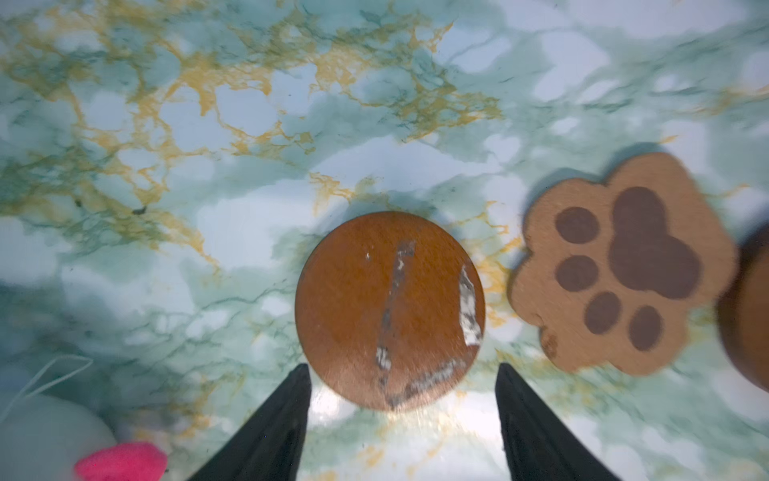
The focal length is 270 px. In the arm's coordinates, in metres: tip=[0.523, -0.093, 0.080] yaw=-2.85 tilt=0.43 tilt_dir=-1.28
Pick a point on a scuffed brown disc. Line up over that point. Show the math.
Scuffed brown disc: pixel (388, 271)
Going straight down, the gripper lands at: (397, 323)
Error right in the image ≈ -0.004 m
Error up in the image ≈ 0.025 m
Image right, in the arm's axes = (cos(yaw), sin(yaw)) = (cos(-2.85), sin(-2.85)) = (-0.958, -0.287)
Image up, in the arm's axes = (-sin(yaw), cos(yaw)) = (0.287, -0.958)
Move = error right · image right + error up · image up = -0.004 · (-0.958, -0.287) + 0.025 · (0.287, -0.958) = (0.011, -0.023) m
Goal = tip + move = (0.523, -0.093) + (0.011, -0.023) = (0.534, -0.116) m
Distance to move = √(0.011² + (-0.023)²) = 0.025 m
Already lined up (within 0.02 m)? 0.025 ≥ 0.02, so no
